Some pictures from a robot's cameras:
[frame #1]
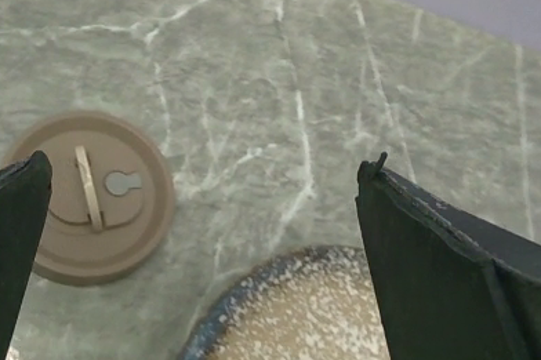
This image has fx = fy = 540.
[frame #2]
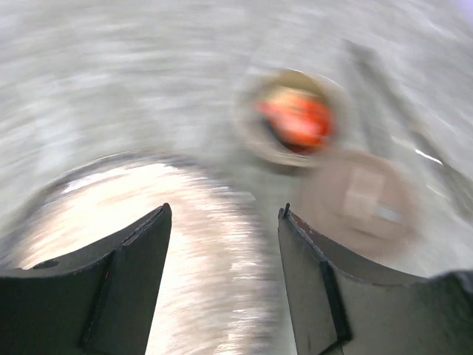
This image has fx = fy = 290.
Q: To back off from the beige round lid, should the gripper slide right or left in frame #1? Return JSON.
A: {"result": "right"}
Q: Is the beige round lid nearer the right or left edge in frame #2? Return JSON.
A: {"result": "right"}
